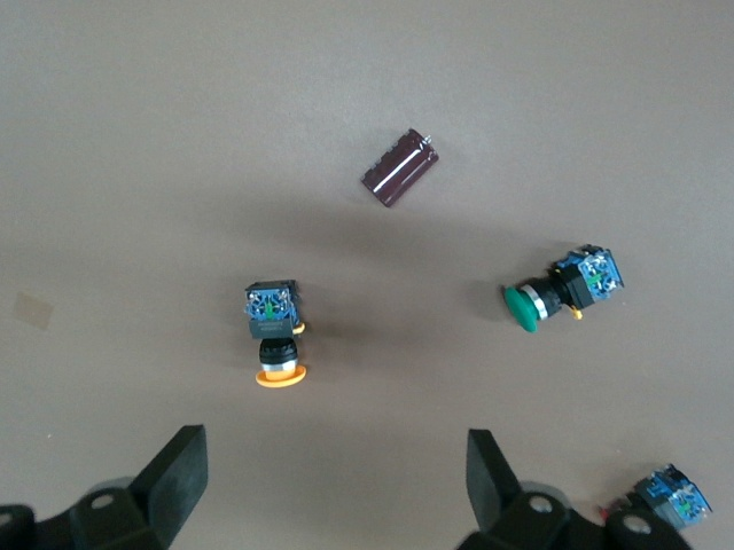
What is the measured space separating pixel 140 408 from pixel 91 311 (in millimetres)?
93

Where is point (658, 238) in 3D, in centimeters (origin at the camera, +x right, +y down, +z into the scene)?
(22.4, -2.9, 34.1)

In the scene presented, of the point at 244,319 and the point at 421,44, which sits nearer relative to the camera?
the point at 421,44

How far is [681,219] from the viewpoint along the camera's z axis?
13.29 inches

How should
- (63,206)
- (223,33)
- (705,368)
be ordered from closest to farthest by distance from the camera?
(223,33)
(63,206)
(705,368)

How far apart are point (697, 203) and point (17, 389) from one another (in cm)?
57.5

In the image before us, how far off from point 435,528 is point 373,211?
0.30 metres

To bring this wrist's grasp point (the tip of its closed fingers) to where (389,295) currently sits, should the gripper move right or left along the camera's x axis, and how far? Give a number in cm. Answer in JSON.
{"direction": "right", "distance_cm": 2.6}

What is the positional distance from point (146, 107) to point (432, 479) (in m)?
0.38

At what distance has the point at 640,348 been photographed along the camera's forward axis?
36.3cm

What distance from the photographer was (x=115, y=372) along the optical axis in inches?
14.71

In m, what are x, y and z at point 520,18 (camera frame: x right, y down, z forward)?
(0.105, -0.180, 0.306)

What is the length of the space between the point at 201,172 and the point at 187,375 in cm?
16.9

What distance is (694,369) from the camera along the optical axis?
36.7cm

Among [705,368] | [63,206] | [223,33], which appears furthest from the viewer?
[705,368]

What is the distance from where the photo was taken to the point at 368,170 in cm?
33.1

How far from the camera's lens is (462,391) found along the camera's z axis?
0.37m

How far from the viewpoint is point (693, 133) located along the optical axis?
1.059 ft

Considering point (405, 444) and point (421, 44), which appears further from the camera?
point (405, 444)

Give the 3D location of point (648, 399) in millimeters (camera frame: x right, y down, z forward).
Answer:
(237, 104, 374)

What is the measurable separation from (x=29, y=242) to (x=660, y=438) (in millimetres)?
549

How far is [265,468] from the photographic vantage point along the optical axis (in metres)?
0.39

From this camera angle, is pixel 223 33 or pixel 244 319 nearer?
pixel 223 33

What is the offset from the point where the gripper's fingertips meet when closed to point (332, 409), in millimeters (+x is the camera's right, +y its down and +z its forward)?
(-22, 54, 216)

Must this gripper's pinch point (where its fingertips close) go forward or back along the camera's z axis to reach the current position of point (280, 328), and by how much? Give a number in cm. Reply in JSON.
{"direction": "forward", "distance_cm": 16.7}

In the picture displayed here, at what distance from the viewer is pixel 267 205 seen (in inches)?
13.35

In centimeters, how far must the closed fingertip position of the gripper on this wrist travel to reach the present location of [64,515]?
8.5
